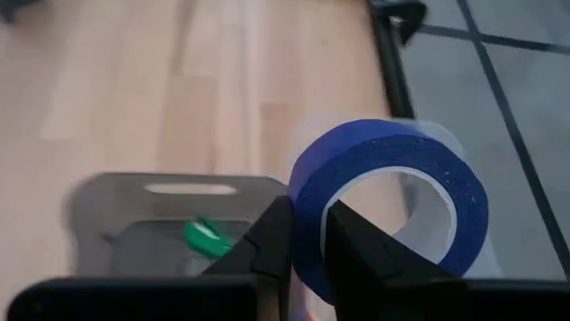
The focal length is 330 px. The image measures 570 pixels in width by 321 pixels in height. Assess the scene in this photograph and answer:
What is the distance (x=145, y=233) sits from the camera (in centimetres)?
25.4

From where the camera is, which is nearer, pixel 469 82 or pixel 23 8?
pixel 23 8

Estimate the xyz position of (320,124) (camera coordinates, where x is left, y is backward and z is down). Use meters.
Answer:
(-0.037, -0.337, -0.037)

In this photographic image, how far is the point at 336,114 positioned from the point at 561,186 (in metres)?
1.74

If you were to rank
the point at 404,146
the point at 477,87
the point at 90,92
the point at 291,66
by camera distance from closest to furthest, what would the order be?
the point at 404,146
the point at 90,92
the point at 291,66
the point at 477,87

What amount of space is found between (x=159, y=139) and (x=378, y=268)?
0.27m

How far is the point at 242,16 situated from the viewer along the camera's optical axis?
374 millimetres

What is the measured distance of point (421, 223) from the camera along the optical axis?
0.12 meters

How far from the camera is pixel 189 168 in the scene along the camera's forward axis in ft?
0.94

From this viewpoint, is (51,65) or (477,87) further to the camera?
(477,87)

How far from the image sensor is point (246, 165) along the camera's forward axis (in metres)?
0.30

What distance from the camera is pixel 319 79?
1.186ft

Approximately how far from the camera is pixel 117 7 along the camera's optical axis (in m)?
0.34

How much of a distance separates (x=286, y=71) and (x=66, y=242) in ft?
0.85

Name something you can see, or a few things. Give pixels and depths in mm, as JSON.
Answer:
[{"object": "blue tape roll", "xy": [385, 204], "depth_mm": 317}]

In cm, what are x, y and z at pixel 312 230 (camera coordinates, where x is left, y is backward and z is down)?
(-0.8, -9.7, 2.1)

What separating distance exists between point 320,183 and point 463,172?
0.04 m

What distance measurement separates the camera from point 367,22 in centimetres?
41.8
